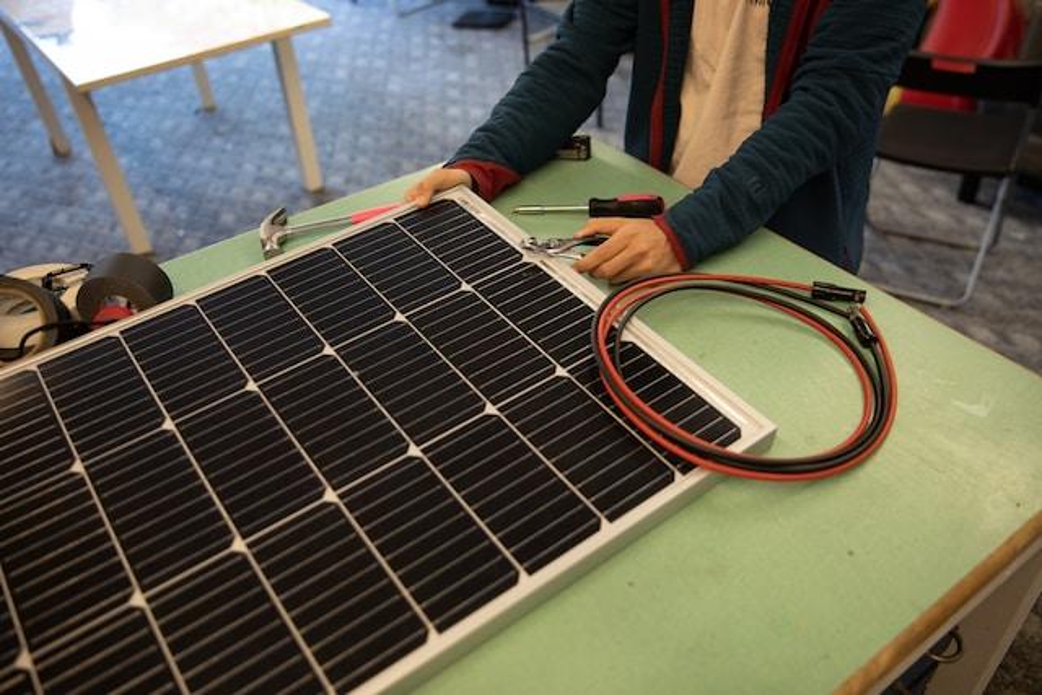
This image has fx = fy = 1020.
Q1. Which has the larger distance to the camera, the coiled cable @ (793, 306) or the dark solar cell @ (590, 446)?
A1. Of the two, the coiled cable @ (793, 306) and the dark solar cell @ (590, 446), the farther is the coiled cable.

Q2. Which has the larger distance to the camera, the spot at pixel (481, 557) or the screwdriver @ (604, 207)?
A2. Of the two, the spot at pixel (481, 557) and the screwdriver @ (604, 207), the farther is the screwdriver @ (604, 207).

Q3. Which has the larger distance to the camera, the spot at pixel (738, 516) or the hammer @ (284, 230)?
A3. Of the two, the spot at pixel (738, 516) and the hammer @ (284, 230), the farther is the hammer @ (284, 230).

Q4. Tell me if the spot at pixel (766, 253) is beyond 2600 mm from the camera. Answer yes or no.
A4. no

